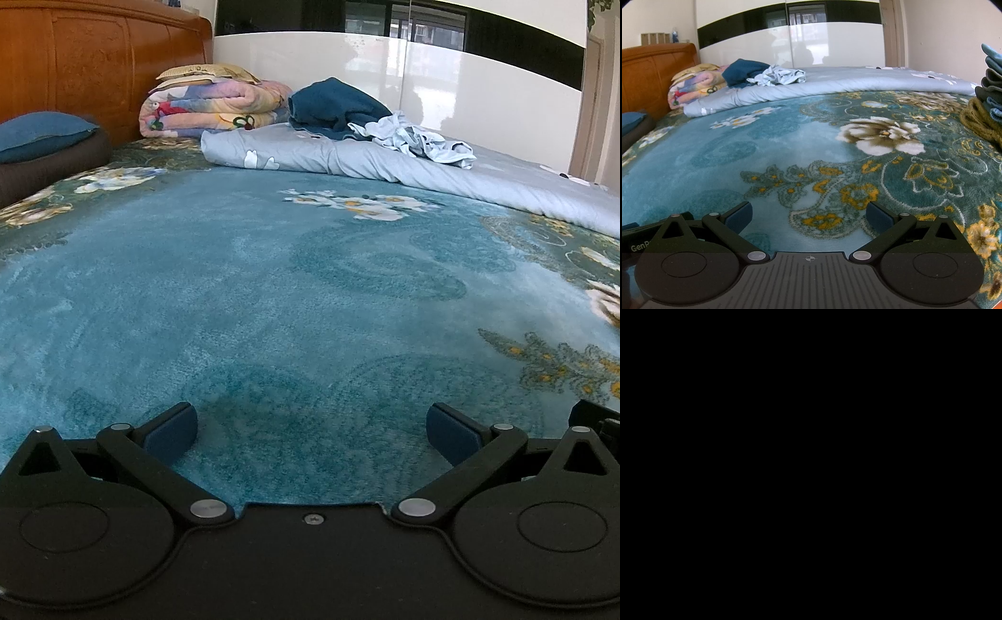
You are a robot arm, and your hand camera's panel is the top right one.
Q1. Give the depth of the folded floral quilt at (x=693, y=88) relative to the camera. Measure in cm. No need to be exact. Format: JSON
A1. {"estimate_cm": 93}

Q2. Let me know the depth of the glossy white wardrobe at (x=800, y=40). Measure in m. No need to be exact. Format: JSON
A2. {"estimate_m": 1.52}

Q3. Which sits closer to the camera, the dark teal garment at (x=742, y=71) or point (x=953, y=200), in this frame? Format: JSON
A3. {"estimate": "point (x=953, y=200)"}

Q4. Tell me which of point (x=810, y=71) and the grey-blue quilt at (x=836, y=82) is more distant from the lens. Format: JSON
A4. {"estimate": "point (x=810, y=71)"}

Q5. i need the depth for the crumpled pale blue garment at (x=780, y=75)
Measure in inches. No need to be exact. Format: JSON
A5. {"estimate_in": 25}

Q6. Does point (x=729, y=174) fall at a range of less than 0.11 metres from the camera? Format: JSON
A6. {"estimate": false}

